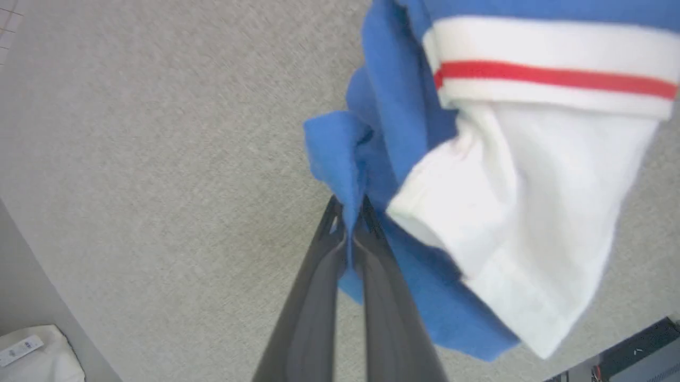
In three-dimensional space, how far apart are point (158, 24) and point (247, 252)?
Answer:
Estimated: 14.4 centimetres.
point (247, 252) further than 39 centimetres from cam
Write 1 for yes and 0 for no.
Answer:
0
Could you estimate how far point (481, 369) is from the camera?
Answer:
14.7 centimetres, roughly.
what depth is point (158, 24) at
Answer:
It's 14.5 centimetres away.
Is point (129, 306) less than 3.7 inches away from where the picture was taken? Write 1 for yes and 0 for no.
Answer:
0
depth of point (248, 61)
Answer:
13.6 centimetres, roughly.
